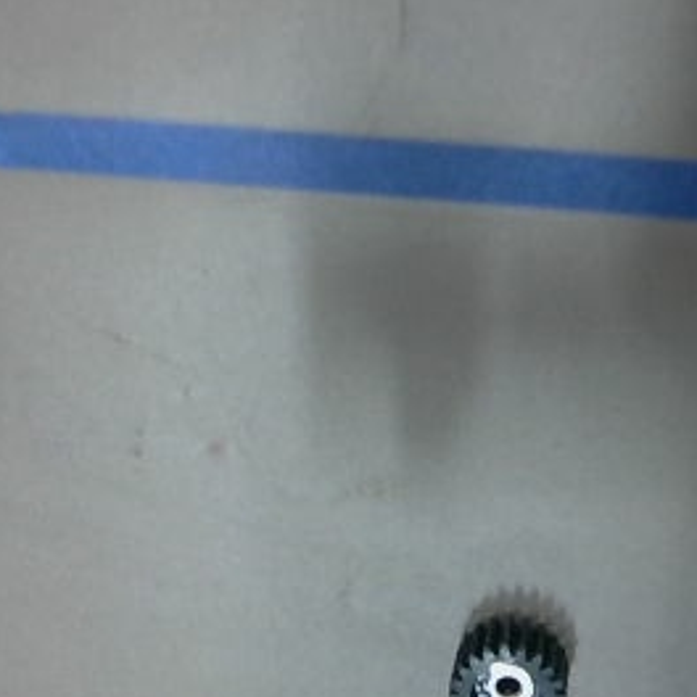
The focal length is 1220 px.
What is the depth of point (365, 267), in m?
0.212
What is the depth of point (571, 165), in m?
0.204
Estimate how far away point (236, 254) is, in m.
0.214
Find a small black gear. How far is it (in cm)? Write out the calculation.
Location: (513, 666)
Edges: (452, 682), (566, 682)
Span in pixels = 566 - 452 = 114 px
True span: about 2.1 cm
Distance from the camera = focal length * true span / span in pixels = 1220 * 2.1 / 114 = 22.5 cm
